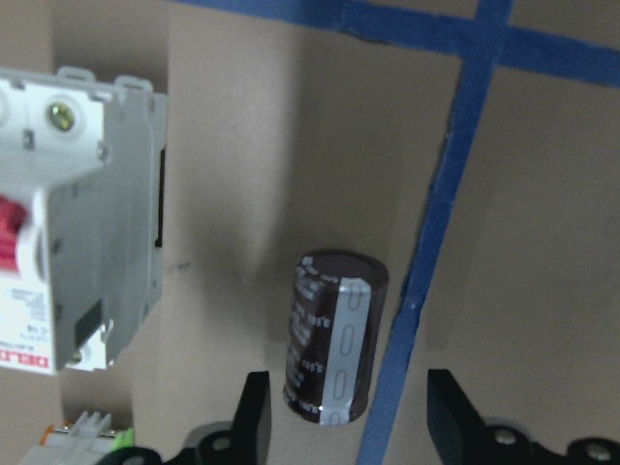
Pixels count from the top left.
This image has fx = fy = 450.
Prompt: Give the range difference of pixel column 335, row 443 relative to pixel column 367, row 20. (in inches) A rough figure will do. Digits only.
Response: 2

Prompt: From this vantage point, how far off is pixel column 466, row 339, in inches? A rough figure will do. Digits only.
Response: 7

Prompt: Of the two, pixel column 61, row 281 and pixel column 427, row 294, which one is farther back?
Response: pixel column 427, row 294

Prompt: Say whether pixel column 470, row 409 is located less than 9 inches from the camera that shot this.
Response: Yes.

Prompt: From the camera, how far is pixel column 325, row 335, in inches? A rough figure will do. Digits only.
Response: 5

